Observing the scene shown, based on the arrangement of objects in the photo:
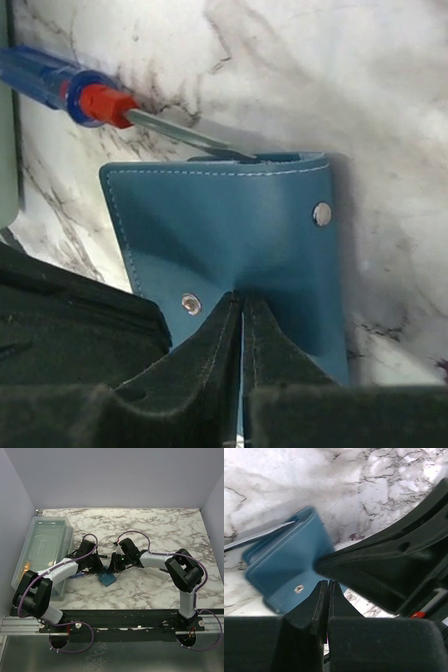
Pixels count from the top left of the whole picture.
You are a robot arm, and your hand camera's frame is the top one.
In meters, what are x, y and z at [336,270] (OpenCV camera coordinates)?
(0.034, 0.014, 0.139)

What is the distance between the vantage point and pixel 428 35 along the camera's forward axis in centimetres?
10.5

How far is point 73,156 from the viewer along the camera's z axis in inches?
10.71

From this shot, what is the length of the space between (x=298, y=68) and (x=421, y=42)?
0.037m

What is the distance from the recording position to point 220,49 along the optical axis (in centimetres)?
15.8

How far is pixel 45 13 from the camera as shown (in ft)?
0.799

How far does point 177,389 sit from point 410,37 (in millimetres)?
92

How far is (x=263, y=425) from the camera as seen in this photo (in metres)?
0.031

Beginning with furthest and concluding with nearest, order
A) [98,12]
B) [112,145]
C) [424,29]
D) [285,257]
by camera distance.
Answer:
[112,145] > [98,12] > [285,257] > [424,29]

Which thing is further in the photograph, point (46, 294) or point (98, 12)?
point (98, 12)

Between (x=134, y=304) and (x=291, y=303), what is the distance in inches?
1.78

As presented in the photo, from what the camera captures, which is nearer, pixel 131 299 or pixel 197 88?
pixel 131 299

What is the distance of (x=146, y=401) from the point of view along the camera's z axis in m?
0.070

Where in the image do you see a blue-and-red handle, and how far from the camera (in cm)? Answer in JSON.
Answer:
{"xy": [73, 88], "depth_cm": 20.2}

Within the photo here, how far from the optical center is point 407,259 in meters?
0.126

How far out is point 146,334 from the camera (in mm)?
131

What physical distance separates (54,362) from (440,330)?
0.104 metres

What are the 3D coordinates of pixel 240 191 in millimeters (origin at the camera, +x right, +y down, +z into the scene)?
(5, -9, 132)
